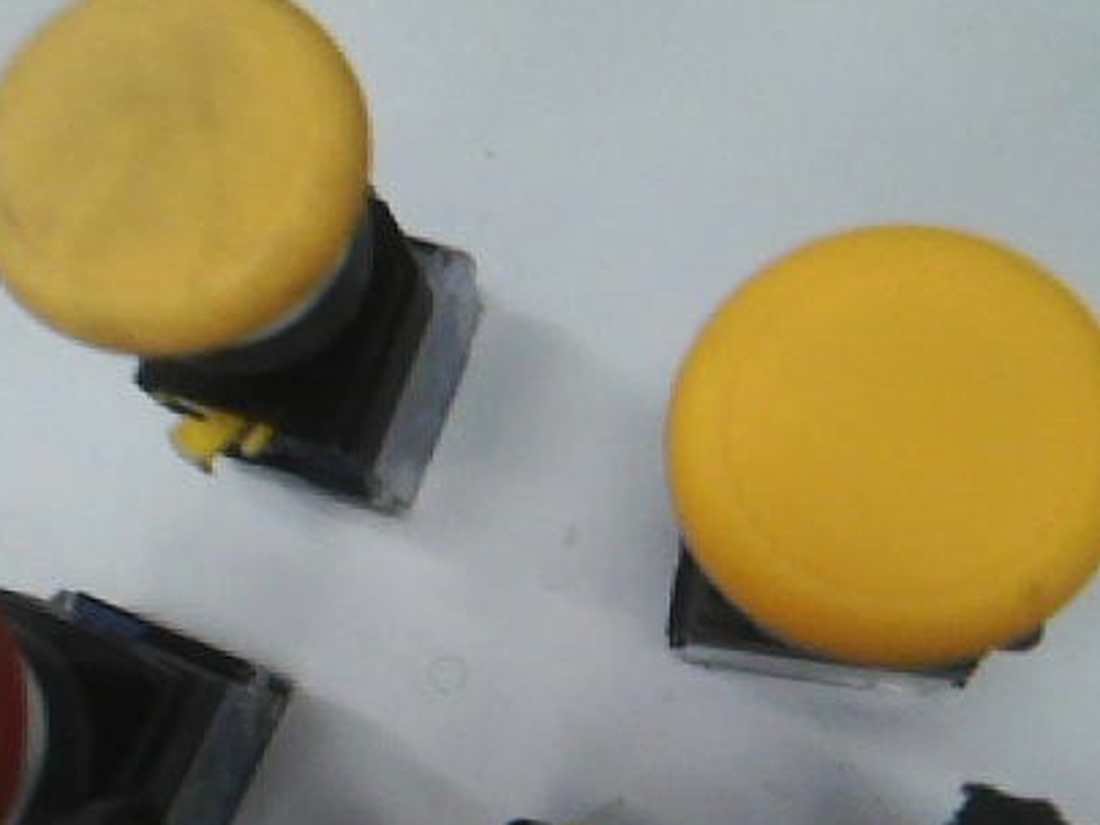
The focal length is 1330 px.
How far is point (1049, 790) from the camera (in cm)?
17.6
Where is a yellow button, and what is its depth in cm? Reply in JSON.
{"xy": [908, 437], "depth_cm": 11.0}
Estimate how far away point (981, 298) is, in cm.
11.2
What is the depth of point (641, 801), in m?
0.181
